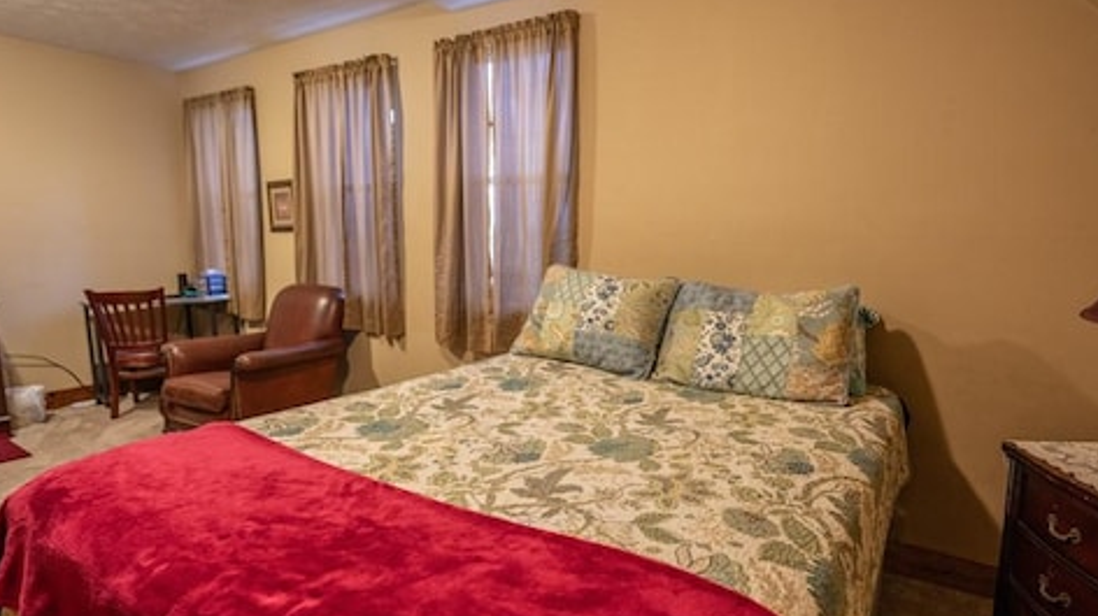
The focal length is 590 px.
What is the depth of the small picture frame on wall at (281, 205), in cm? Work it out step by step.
Opposite edges: (279, 179), (281, 232)
Physical size ~ 37.1 cm
Size in the image = sqrt((281 - 279)**2 + (232 - 179)**2) = 53 px
Distance = focal length * physical size / size in the image = 590 * 37.1 / 53 = 413.0 cm
